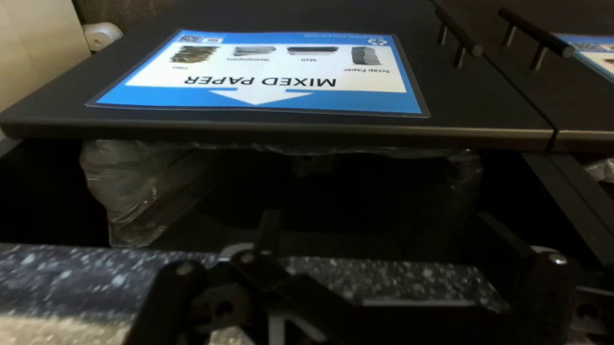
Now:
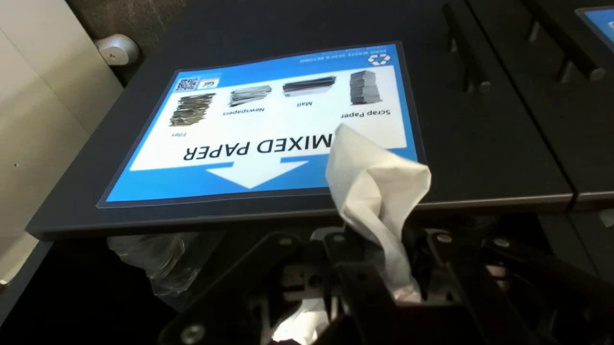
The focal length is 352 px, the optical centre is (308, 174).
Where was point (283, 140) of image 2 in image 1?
[288, 79]
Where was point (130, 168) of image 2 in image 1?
[126, 83]
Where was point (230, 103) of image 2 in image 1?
[234, 53]
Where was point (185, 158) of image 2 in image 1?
[186, 82]
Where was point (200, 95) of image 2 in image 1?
[204, 46]
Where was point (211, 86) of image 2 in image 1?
[215, 42]
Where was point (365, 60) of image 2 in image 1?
[364, 41]
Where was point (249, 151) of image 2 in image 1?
[253, 82]
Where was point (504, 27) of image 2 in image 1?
[484, 36]
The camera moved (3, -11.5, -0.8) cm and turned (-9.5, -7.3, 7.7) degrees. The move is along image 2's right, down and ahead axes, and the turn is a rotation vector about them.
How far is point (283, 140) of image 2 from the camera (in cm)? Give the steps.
Same point in image 1: (288, 79)
Lens distortion: small
Corrected for the turn = (288, 79) rotated by (9.5, 7.3, -7.7) degrees = (316, 14)
Parallax in y = 14 − 140 = -126 px
Pixels from centre = 14 − 174 = -160 px
Depth = (focal length × move down − pixels from centre × move ahead) / parallax = (352 × (-11.5) − (-160) × (-0.8)) / (-126) = (-4048 − 128) / (-126) = -4176 / (-126) = 33.1 cm
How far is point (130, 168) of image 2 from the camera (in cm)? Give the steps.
Same point in image 1: (126, 83)
Lens distortion: small
Corrected for the turn = (126, 83) rotated by (9.5, 7.3, -7.7) degrees = (158, 48)
Parallax in y = 48 − 168 = -120 px
Pixels from centre = 48 − 174 = -126 px
Depth = (focal length × move down − pixels from centre × move ahead) / parallax = (352 × (-11.5) − (-126) × (-0.8)) / (-120) = (-4048 − 100.8) / (-120) = -4148.8 / (-120) = 34.6 cm
